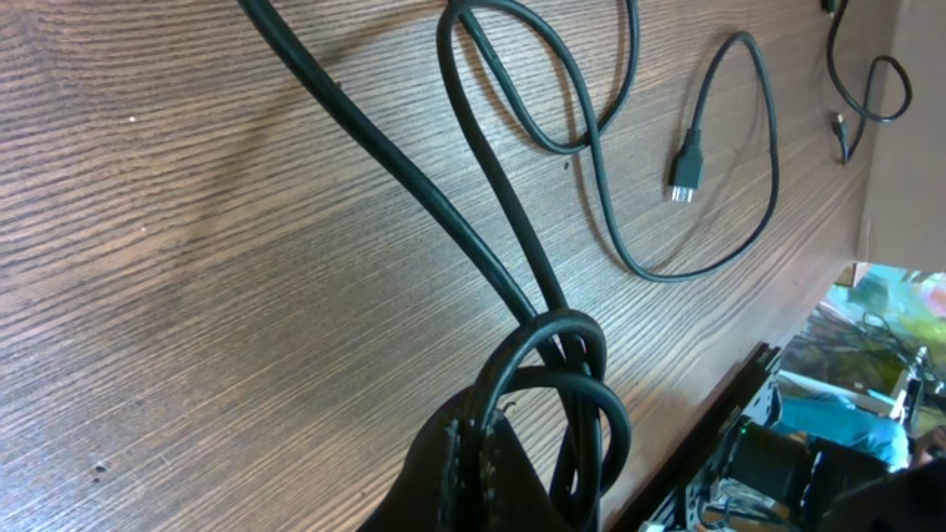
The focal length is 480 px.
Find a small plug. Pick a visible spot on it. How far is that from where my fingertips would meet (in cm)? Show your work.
Where the fingertips would meet: pixel (469, 437), depth ≈ 9.5 cm
Small plug: pixel (688, 161), depth ≈ 34.1 cm
Ahead = object depth - fingertip depth = 34.1 - 9.5 = 24.6 cm
Right of the fingertips ≈ 15.4 cm
Down from the fingertips ≈ -10.9 cm
Distance = √(ahead² + right² + down²) = √(24.6² + 15.4² + (-10.9)²) = 31.0 cm
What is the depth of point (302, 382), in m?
0.195
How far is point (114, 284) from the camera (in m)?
0.146
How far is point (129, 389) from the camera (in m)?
0.155
